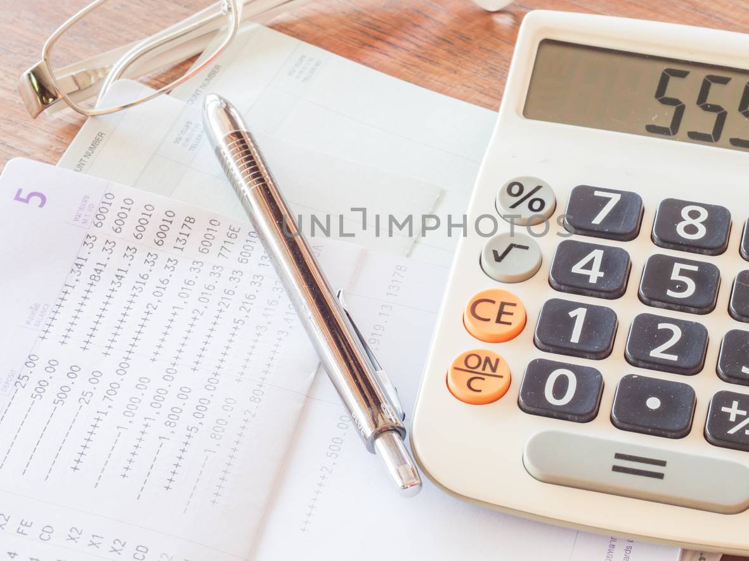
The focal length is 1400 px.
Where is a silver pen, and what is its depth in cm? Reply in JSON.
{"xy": [312, 297], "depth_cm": 38.1}
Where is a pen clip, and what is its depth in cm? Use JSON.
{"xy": [373, 361], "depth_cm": 37.7}
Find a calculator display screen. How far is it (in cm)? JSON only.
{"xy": [718, 107], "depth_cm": 40.2}
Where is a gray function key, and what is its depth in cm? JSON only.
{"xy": [640, 472], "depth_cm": 34.9}
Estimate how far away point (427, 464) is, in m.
0.35
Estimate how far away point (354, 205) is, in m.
0.42
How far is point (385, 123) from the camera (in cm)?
43.4
